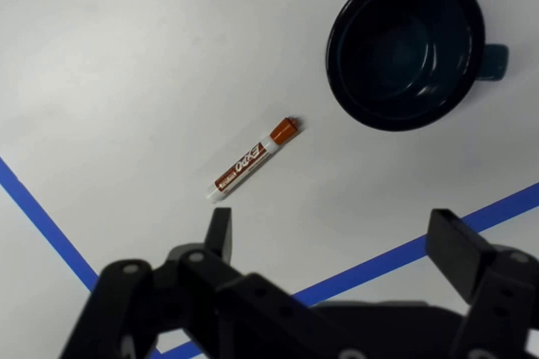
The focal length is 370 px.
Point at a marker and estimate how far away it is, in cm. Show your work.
Position in the image: (267, 146)
Edge pixels: (208, 199), (296, 120)
Span in the image = √((296 − 208)² + (199 − 120)²) = 118 px
Actual span ≈ 12.4 cm
Depth = focal length × actual span / span in the image = 370 × 12.4 / 118 = 38.9 cm
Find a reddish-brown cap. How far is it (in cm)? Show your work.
Position in the image: (285, 131)
Edge pixels: (274, 141), (296, 119)
Span in the image = √((296 − 274)² + (141 − 119)²) = 31 px
Actual span ≈ 3.0 cm
Depth = focal length × actual span / span in the image = 370 × 3.0 / 31 = 35.8 cm
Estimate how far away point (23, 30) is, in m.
0.352
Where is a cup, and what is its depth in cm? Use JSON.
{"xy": [409, 53], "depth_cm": 31.0}
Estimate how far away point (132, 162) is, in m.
0.388
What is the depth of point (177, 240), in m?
0.415
